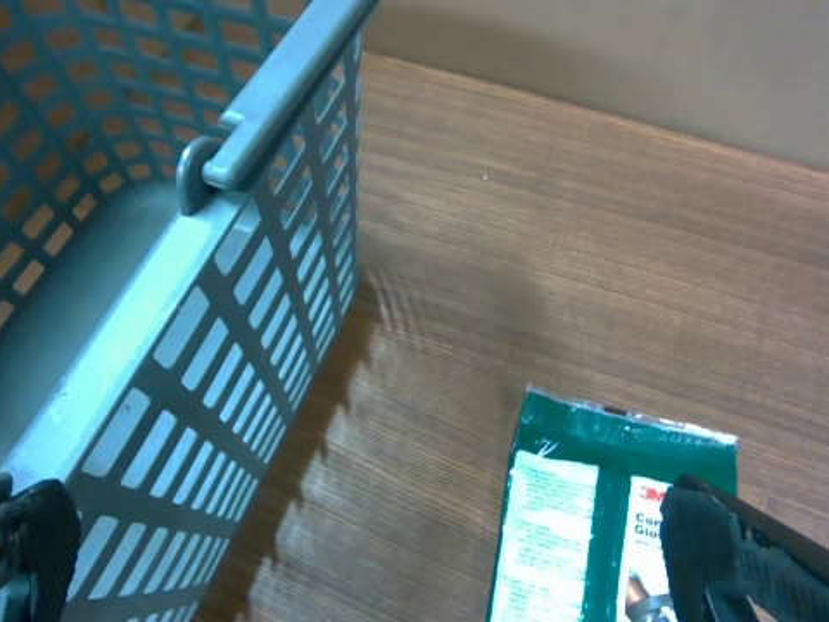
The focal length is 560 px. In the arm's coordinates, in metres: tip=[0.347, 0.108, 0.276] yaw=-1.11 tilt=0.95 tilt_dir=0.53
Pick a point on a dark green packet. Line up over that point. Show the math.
Dark green packet: pixel (601, 456)
Spot straight below the gripper: (413, 583)
Error right in the image: about 0.125 m
Error up in the image: about 0.075 m
Image right, in the arm's axes = (cos(yaw), sin(yaw)) = (cos(-1.11), sin(-1.11)) = (0.445, -0.896)
Image up, in the arm's axes = (-sin(yaw), cos(yaw)) = (0.896, 0.445)
Move = error right * image right + error up * image up = 0.125 * (0.445, -0.896) + 0.075 * (0.896, 0.445) = (0.123, -0.079) m
Goal = tip + move = (0.347, 0.108) + (0.123, -0.079) = (0.470, 0.029) m
Distance to move = sqrt(0.123^2 + (-0.079)^2) = 0.146 m
Lined up before the move (within 0.02 m)? 0.146 >= 0.02, so no
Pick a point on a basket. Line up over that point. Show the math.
Basket: pixel (87, 173)
Spot straight below the gripper: (413, 583)
Error right in the image: about -0.246 m
Error up in the image: about 0.287 m
Image right, in the arm's axes = (cos(yaw), sin(yaw)) = (cos(-1.11), sin(-1.11)) = (0.445, -0.896)
Image up, in the arm's axes = (-sin(yaw), cos(yaw)) = (0.896, 0.445)
Move = error right * image right + error up * image up = -0.246 * (0.445, -0.896) + 0.287 * (0.896, 0.445) = (0.148, 0.348) m
Goal = tip + move = (0.347, 0.108) + (0.148, 0.348) = (0.495, 0.456) m
Distance to move = sqrt(0.148^2 + 0.348^2) = 0.378 m
Lined up before the move (within 0.02 m)? 0.378 >= 0.02, so no
